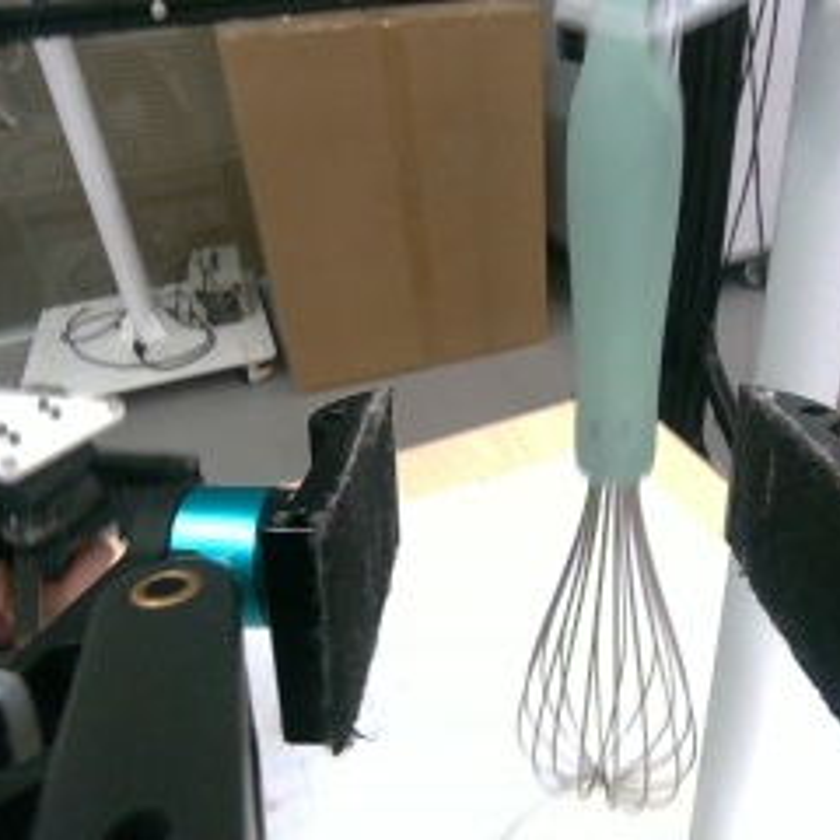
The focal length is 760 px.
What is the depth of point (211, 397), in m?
2.044
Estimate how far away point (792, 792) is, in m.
0.427
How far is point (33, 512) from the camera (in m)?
0.352
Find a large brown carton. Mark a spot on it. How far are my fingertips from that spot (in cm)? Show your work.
Where the fingertips would meet: pixel (546, 462), depth: about 11.2 cm
Large brown carton: pixel (386, 96), depth: about 173.6 cm
Forward = object depth - fingertip depth = 173.6 - 11.2 = 162.4 cm
Right of the fingertips: about -23.7 cm
Down from the fingertips: about -74.2 cm
Distance = sqrt(forward^2 + right^2 + down^2) = sqrt(162.4^2 + (-23.7)^2 + (-74.2)^2) = 180.1 cm
